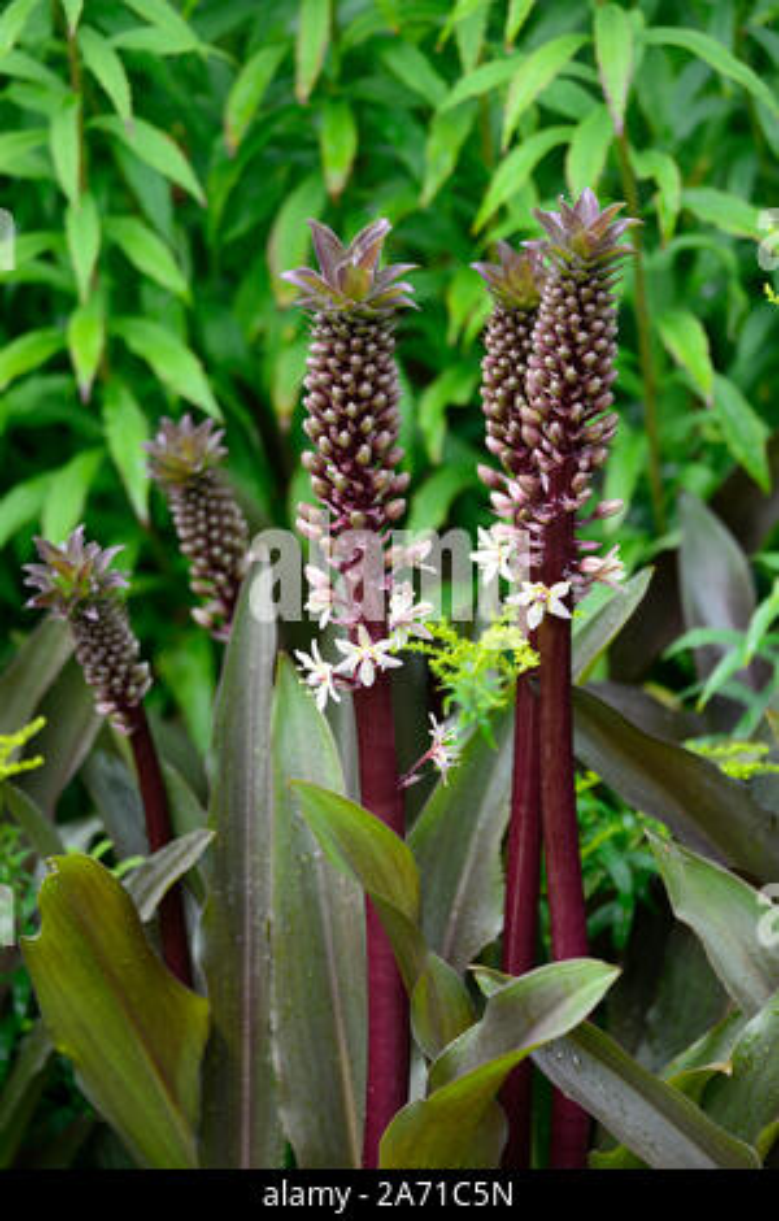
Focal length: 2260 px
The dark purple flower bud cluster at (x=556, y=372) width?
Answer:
0.2 feet
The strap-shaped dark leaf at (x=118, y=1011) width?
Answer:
0.3 feet
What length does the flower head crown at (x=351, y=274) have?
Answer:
0.2 feet
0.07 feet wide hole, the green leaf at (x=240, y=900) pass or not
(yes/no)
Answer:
No
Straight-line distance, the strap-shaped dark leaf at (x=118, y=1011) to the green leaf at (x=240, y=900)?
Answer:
0.4 feet
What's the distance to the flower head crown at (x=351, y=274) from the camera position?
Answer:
4.0 feet
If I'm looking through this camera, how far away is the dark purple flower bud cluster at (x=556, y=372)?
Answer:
4.1 feet
